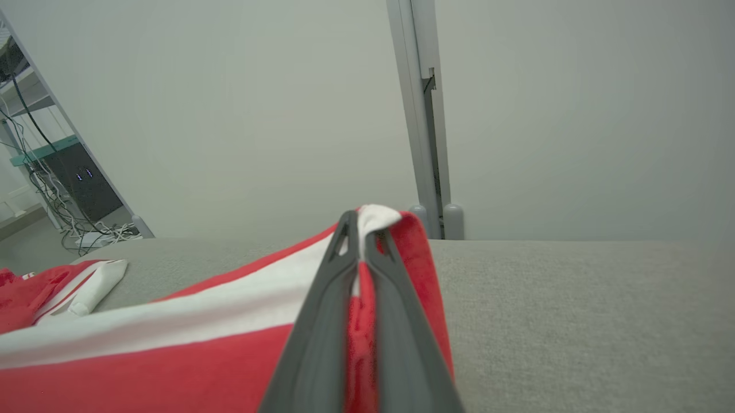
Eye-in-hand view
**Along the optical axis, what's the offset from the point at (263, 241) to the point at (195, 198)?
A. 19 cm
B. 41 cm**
B.

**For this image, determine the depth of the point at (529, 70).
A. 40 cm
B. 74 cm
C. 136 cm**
A.

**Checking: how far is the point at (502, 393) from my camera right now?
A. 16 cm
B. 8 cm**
A.

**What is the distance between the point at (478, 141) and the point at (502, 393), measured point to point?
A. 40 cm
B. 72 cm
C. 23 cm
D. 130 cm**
A.

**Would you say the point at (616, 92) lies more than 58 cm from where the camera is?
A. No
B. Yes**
A.

